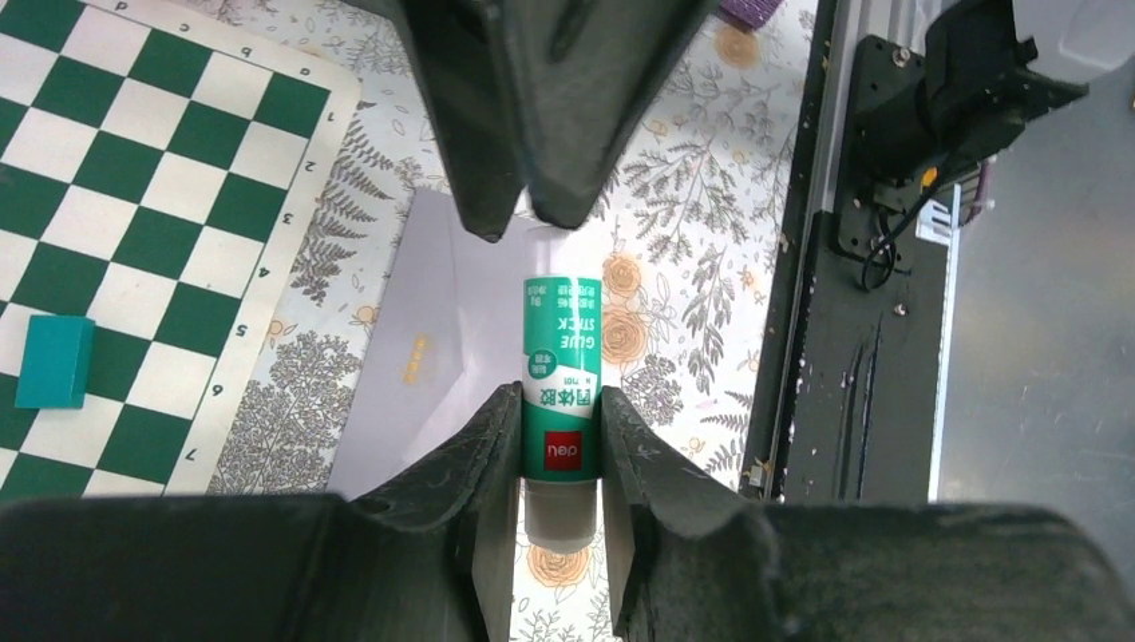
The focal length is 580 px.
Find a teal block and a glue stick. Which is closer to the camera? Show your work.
Teal block: at (54, 361), depth ≈ 30.3 cm
Glue stick: at (561, 321), depth ≈ 13.1 cm
Compare the depths: 13.1 < 30.3
Answer: glue stick
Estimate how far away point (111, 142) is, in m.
0.34
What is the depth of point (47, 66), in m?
0.34
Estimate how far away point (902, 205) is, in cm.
45.2
